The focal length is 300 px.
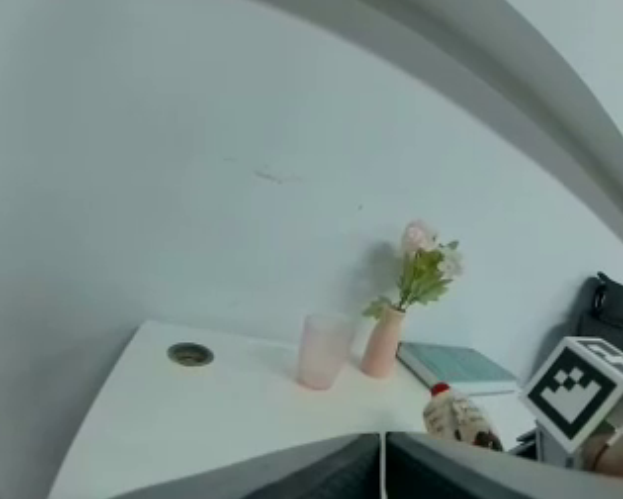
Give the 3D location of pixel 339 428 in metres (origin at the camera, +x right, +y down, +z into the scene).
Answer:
(0.028, 0.231, 0.344)

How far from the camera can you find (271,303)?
570mm

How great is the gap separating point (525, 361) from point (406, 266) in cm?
69.1

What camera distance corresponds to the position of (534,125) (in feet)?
2.087

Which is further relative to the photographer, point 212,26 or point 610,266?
point 610,266

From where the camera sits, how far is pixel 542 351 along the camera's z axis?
0.809 meters

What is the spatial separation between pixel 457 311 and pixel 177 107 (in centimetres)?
73.7

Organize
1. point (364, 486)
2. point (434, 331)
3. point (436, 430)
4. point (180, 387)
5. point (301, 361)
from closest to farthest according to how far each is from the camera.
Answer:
1. point (364, 486)
2. point (436, 430)
3. point (180, 387)
4. point (301, 361)
5. point (434, 331)

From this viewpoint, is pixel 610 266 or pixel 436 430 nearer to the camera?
pixel 436 430

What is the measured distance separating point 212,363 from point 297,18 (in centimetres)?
59.7

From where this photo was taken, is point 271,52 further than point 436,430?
Yes

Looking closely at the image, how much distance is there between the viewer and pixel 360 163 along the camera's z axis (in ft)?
1.844

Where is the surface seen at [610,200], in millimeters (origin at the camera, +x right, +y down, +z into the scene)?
(1095, -224, 774)

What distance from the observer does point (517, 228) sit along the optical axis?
678 millimetres

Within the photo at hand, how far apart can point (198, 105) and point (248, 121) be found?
0.087 meters

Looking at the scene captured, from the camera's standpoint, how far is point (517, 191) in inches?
25.82

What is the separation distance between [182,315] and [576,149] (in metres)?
1.143

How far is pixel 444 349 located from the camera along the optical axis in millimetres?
636

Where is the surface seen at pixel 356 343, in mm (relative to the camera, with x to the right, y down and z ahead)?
(95, 204, 619)

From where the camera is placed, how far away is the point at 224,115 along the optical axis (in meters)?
0.499

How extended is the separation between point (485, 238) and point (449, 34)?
0.487 meters

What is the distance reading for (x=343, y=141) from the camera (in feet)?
1.799

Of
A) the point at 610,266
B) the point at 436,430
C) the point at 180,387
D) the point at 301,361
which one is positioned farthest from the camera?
the point at 610,266
